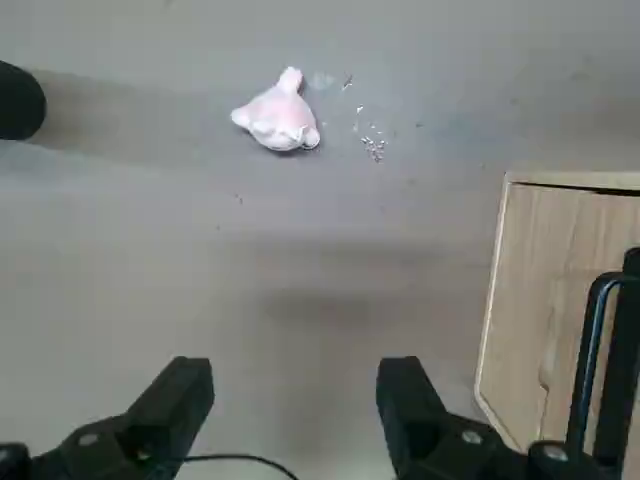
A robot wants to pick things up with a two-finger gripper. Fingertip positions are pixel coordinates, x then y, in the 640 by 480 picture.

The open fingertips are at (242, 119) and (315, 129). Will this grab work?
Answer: No

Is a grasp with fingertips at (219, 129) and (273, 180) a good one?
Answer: No

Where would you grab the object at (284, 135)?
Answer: [[254, 95], [302, 153]]

